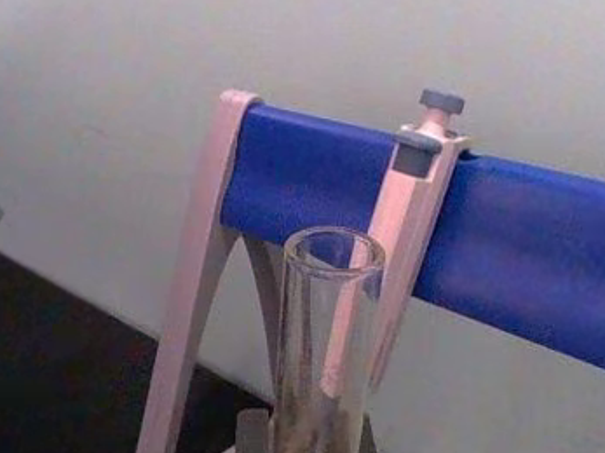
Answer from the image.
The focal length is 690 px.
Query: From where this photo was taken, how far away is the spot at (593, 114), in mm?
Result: ~365 mm.
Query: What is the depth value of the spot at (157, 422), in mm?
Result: ~402 mm.
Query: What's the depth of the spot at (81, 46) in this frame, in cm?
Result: ~62.0 cm.
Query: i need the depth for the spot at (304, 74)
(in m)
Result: ~0.476 m.
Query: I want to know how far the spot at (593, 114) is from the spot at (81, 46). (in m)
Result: ~0.451 m.
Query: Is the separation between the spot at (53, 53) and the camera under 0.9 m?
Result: Yes.
